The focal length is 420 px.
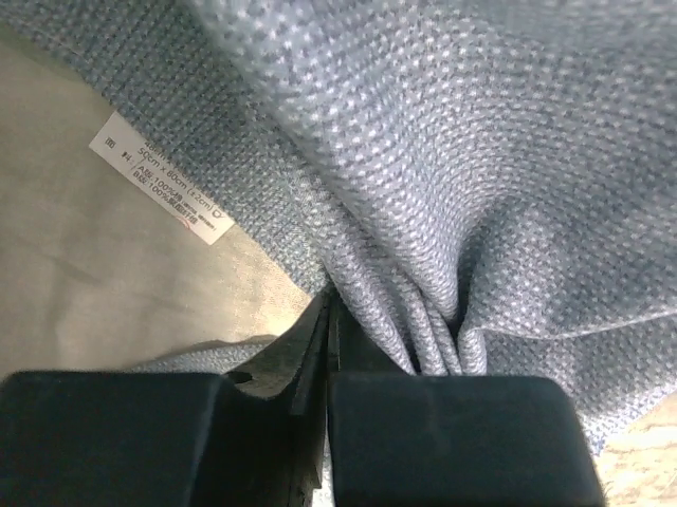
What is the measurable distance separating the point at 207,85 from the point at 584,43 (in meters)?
0.093

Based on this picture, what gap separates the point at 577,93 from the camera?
0.302 feet

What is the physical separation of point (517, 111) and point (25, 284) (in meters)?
0.202

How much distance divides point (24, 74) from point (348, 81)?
0.137 metres

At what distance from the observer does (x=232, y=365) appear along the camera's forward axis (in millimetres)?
166

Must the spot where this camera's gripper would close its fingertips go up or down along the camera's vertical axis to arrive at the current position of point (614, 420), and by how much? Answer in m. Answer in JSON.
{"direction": "down", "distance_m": 0.032}

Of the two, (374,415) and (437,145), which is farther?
(437,145)

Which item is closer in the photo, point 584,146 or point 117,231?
point 584,146

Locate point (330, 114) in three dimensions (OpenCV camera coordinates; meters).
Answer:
(-0.003, -0.025, 0.075)

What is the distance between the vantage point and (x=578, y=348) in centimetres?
12.1

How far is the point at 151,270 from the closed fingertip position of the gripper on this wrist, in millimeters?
73

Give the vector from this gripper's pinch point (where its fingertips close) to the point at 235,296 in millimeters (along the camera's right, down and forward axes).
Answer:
(-37, -1, 9)

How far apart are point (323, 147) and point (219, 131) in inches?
2.23

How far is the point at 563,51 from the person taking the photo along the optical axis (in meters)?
0.088

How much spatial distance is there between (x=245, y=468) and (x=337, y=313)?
7.9cm

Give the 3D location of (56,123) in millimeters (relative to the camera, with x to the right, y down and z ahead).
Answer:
(-105, -47, 149)

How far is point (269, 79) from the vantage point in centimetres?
6.9

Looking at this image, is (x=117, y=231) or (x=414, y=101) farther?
(x=117, y=231)

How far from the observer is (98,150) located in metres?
0.149

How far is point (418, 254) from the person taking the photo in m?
0.103

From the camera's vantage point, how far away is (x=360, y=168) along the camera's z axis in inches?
3.26

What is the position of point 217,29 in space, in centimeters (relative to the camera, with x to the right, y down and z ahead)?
(-2.0, -3.5, 6.5)

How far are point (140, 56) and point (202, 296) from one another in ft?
0.283

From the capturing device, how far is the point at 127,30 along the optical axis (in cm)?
10.8

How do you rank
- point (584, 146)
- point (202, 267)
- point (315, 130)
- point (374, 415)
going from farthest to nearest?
point (202, 267) > point (584, 146) > point (315, 130) > point (374, 415)

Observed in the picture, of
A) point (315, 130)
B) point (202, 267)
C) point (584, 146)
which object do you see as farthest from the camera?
point (202, 267)

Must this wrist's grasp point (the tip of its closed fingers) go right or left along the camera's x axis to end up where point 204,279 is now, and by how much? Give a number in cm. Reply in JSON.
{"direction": "left", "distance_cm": 4.9}
